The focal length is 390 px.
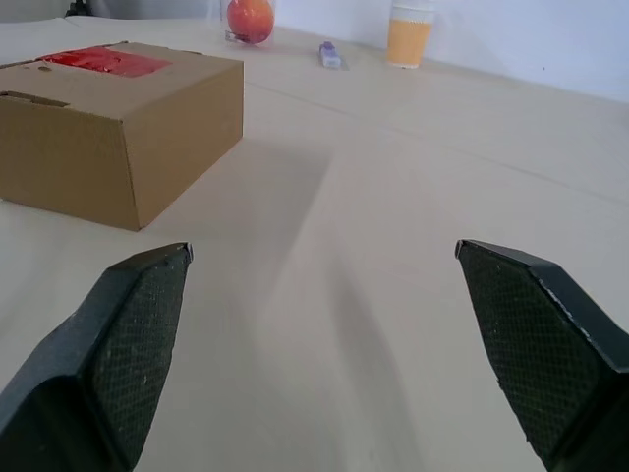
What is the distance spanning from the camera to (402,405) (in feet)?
0.448

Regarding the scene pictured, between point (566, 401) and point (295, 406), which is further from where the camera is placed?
point (295, 406)

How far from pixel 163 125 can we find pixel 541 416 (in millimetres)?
202

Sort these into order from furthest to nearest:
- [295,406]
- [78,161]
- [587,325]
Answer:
[78,161] > [295,406] > [587,325]

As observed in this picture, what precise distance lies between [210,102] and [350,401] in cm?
20.6

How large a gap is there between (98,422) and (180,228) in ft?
0.541

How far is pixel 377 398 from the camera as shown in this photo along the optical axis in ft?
0.455

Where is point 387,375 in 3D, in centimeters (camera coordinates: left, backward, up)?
(-3.0, -14.7, -5.5)

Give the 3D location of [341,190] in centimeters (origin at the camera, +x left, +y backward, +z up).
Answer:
(-2.3, -27.3, 3.0)

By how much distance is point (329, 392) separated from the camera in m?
0.139

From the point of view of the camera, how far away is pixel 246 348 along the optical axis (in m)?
0.150

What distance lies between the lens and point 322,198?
0.261 metres

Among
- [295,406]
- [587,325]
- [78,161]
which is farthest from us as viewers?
[78,161]

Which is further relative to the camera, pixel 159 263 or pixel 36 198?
pixel 36 198

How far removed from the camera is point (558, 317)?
64mm

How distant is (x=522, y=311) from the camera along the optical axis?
0.074m

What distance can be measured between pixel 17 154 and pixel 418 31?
584 mm

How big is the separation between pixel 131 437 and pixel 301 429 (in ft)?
0.238

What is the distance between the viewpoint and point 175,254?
93mm

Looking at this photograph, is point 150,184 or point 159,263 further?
point 150,184

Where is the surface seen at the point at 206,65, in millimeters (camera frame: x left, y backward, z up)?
(72, -270, 117)

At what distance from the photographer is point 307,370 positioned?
0.479 ft

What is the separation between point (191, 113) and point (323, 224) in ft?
0.345
